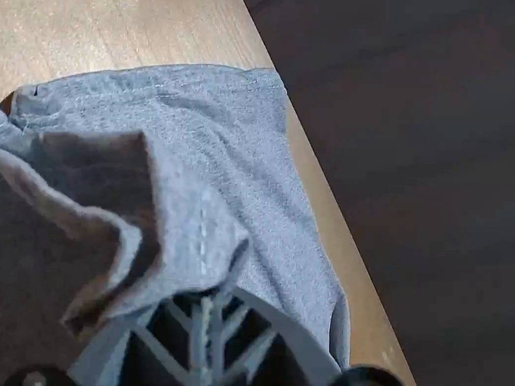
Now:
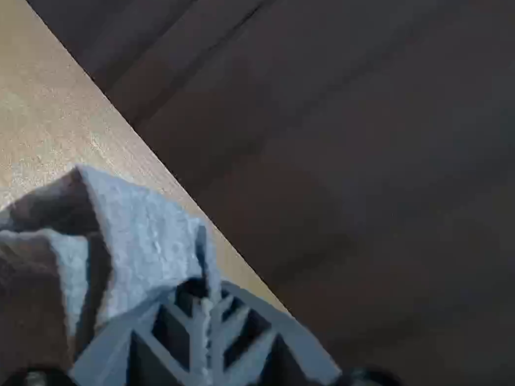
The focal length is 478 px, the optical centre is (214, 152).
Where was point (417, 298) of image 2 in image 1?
[378, 258]
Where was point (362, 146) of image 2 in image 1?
[365, 116]
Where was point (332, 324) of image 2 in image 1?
hidden
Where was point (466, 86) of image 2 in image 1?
[462, 84]
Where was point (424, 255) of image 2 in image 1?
[393, 221]
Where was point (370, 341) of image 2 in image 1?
hidden
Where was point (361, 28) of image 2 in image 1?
[391, 16]
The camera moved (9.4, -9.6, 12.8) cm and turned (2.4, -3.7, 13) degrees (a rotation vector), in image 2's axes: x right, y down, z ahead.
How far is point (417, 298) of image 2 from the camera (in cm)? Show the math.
Same point in image 1: (378, 258)
Lens distortion: too large to triangulate
Depth ≈ 90.0 cm
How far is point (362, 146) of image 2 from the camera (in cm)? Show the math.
Same point in image 1: (365, 116)
Lens distortion: small
Corrected for the turn = (365, 116) rotated by (-2.4, 3.7, -13) degrees = (389, 98)
Disparity in y = 98 − 146 = -48 px
Pixels from centre = 98 − 152 = -54 px
Depth = (focal length × move down − pixels from centre × move ahead) ÷ disparity = (478 × (-9.6) − (-54) × 12.8) ÷ (-48) = (-4588.8 − (-691.2)) ÷ (-48) = -3897.6 ÷ (-48) = 81.2 cm
